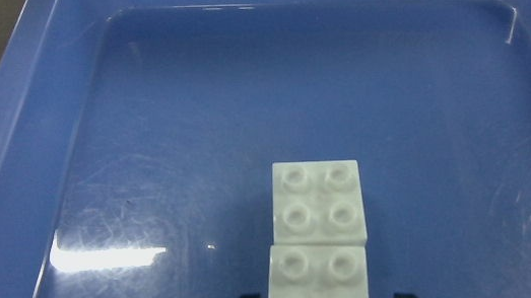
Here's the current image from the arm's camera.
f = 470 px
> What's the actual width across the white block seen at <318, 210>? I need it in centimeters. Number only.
3.1
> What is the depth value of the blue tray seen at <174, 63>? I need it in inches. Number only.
9.2
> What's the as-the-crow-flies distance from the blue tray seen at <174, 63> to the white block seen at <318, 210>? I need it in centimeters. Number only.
11.4
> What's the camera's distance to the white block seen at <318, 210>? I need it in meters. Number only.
0.166
